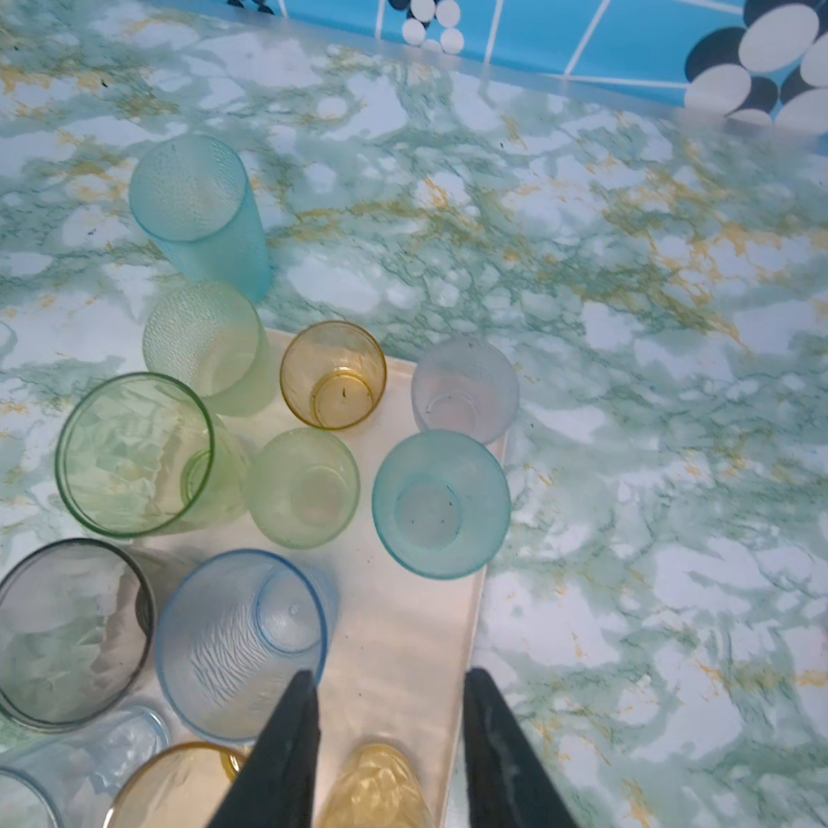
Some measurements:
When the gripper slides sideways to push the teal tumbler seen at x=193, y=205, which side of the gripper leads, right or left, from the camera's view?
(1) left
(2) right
(1)
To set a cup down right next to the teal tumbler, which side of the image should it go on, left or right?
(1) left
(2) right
(1)
